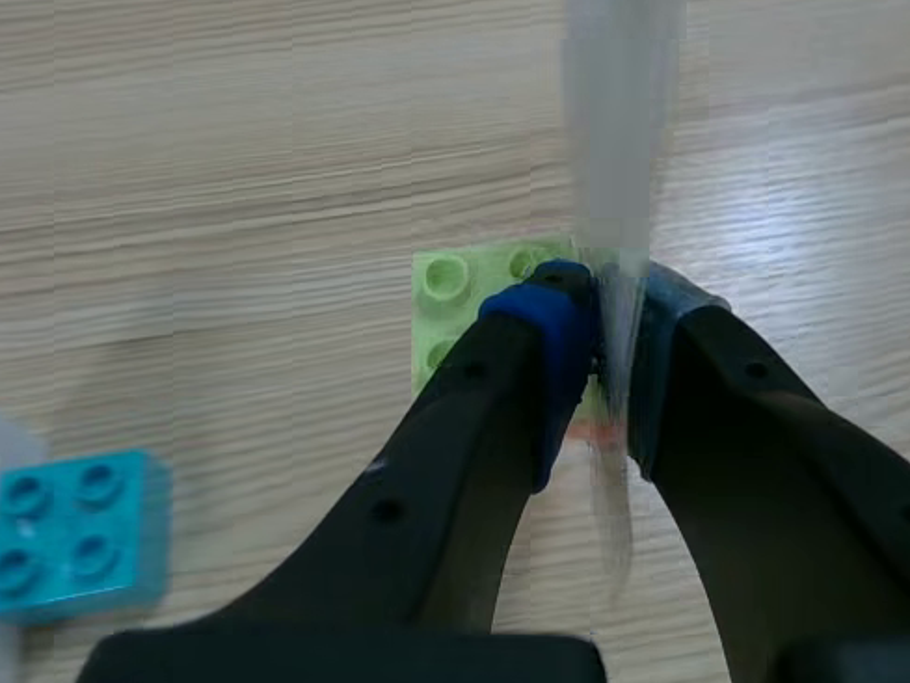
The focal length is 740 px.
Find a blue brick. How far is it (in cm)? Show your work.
Pixel: (80, 525)
Opposite edges: (61, 463), (86, 613)
Apparent size = √((86 − 61)² + (613 − 463)²) = 152 px
Physical size ≈ 3.5 cm
Depth = focal length × physical size ÷ apparent size = 740 × 3.5 ÷ 152 = 17.0 cm
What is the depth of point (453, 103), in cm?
25.0
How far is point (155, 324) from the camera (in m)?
0.212
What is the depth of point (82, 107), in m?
0.252
